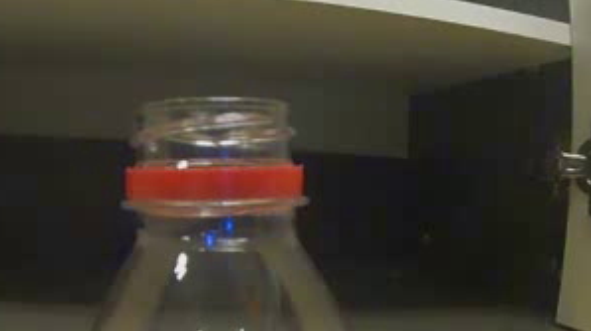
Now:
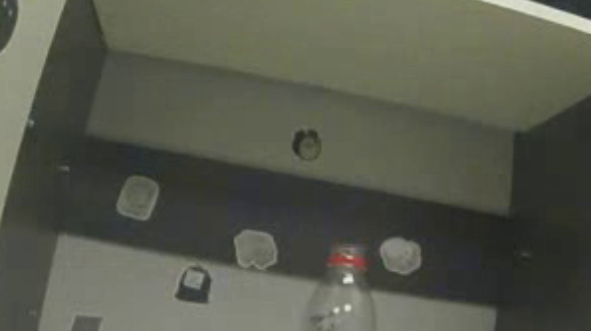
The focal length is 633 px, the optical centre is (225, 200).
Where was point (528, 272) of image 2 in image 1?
out of view
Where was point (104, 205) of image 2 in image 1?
out of view
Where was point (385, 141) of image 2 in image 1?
out of view
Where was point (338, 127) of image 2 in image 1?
out of view
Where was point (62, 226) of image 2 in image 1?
out of view
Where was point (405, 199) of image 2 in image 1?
out of view
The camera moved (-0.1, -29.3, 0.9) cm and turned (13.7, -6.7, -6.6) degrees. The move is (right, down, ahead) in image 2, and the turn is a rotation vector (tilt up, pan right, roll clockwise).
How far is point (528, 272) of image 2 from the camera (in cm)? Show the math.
In image 1: out of view, so can't triangulate
Depth by eye ≈ 58.2 cm
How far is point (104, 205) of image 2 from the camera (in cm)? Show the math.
In image 1: out of view, so can't triangulate
Depth by eye ≈ 61.8 cm
